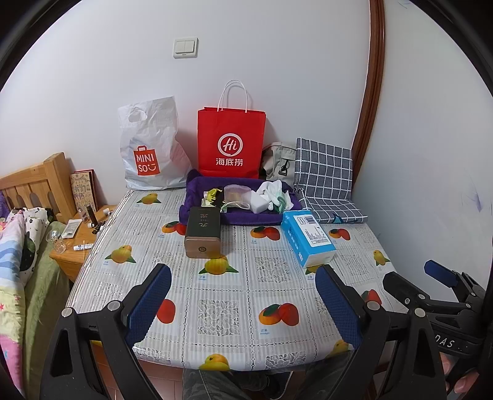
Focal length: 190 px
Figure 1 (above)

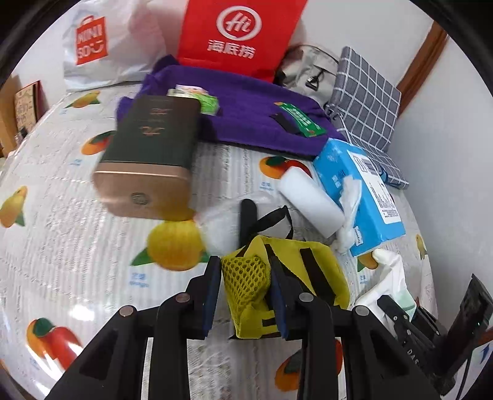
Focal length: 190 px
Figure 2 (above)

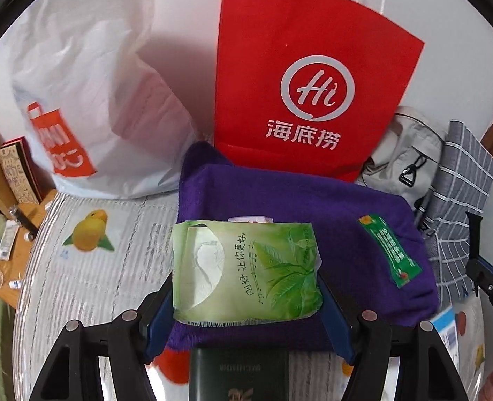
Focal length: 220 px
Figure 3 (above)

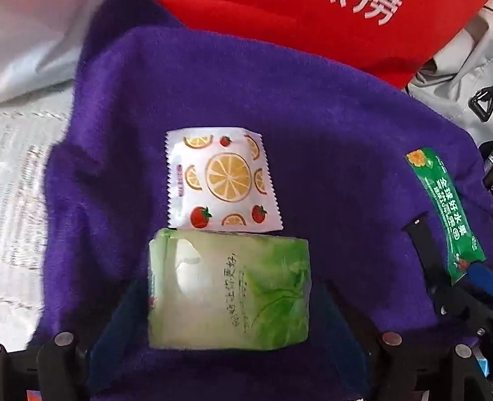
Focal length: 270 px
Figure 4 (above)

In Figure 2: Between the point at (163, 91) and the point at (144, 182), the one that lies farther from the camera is the point at (163, 91).
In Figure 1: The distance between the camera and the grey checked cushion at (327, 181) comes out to 663 mm.
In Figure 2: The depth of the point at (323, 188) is 255 mm.
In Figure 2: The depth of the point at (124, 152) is 115 mm.
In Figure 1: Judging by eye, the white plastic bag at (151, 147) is 500 mm from the camera.
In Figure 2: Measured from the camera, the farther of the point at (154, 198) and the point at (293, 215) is the point at (293, 215).
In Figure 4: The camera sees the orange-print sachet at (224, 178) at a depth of 152 mm.
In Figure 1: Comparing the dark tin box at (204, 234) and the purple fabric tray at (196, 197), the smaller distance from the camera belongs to the dark tin box.
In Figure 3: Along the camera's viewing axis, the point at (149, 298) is 80 mm out.
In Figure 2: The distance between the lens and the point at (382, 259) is 206 mm.
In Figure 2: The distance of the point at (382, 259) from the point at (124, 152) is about 315 mm.
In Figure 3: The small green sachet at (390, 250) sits 256 mm from the camera.
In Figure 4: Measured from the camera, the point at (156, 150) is 144 mm away.
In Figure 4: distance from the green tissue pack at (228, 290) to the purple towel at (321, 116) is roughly 141 mm
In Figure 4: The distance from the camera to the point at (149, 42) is 139 mm.
